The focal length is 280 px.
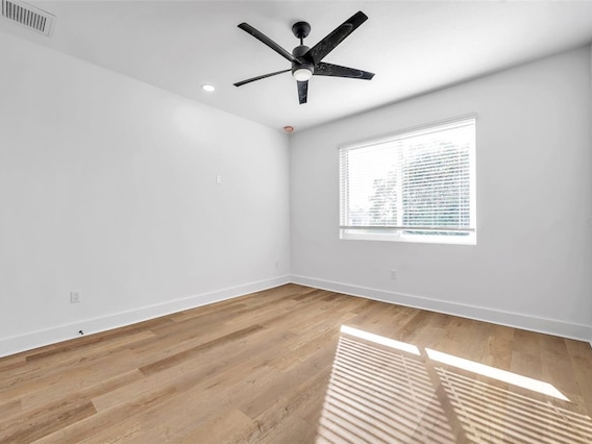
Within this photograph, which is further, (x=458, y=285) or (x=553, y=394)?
(x=458, y=285)

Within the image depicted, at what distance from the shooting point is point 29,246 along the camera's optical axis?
2.31 meters

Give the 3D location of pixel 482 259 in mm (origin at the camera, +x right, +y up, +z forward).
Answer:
(1993, -397, 2999)

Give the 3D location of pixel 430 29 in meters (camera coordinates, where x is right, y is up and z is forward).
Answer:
(1.09, 1.55, 2.25)

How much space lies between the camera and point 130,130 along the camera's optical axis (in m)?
2.94

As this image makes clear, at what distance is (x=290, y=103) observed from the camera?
11.8 feet

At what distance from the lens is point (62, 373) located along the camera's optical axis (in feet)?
6.33

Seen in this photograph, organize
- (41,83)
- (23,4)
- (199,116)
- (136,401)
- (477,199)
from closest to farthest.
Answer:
1. (136,401)
2. (23,4)
3. (41,83)
4. (477,199)
5. (199,116)

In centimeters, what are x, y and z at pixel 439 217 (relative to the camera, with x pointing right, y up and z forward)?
(170, 6, 330)

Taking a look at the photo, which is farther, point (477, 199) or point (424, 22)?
point (477, 199)

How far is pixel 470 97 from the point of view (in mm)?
3072

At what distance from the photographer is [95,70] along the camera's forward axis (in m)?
2.68

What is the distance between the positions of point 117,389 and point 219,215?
2362mm

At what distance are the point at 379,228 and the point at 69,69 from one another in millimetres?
3864

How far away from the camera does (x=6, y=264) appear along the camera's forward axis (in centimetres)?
220

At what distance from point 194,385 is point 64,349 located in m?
1.38

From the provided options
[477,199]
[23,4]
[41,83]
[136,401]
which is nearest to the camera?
[136,401]

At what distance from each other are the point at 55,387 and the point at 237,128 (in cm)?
342

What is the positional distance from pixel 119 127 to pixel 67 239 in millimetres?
1233

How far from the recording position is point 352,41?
7.78 feet

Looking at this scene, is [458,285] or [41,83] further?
[458,285]

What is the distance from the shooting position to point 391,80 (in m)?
3.05

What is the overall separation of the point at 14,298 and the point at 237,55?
9.32 feet
